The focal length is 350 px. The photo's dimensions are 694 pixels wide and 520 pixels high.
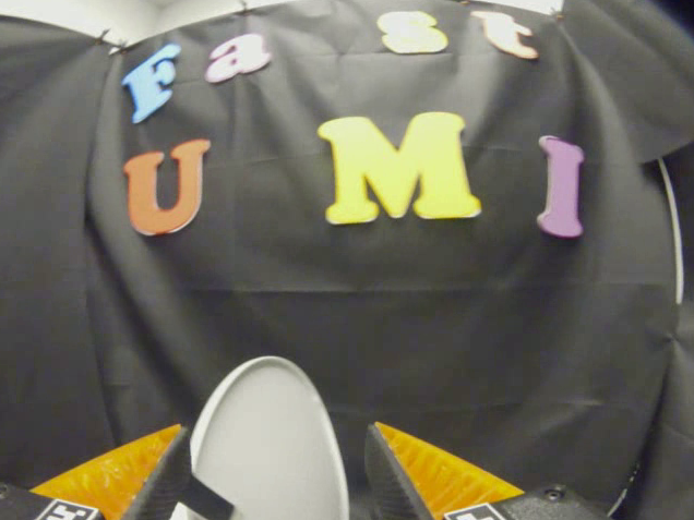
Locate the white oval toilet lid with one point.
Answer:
[270,475]

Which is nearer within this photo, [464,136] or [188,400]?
[464,136]

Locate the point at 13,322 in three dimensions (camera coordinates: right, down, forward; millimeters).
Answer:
(-1020, 191, 700)

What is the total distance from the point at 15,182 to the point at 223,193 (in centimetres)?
72.1

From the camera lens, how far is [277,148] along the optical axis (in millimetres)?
972

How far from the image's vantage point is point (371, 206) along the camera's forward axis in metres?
0.931

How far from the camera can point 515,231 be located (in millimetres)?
879

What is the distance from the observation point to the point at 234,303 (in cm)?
100.4

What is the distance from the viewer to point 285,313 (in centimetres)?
98.0

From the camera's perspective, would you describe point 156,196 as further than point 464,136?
Yes

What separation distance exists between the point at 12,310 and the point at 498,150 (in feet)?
5.051

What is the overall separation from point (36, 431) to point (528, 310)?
1.660 meters

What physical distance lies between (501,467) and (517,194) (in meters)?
0.983

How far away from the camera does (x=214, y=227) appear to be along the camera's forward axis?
39.35 inches

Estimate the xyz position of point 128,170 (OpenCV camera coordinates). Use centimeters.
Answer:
(-74.3, -38.7, 102.5)

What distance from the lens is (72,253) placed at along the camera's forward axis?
3.082 ft

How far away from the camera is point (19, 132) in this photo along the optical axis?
692 mm
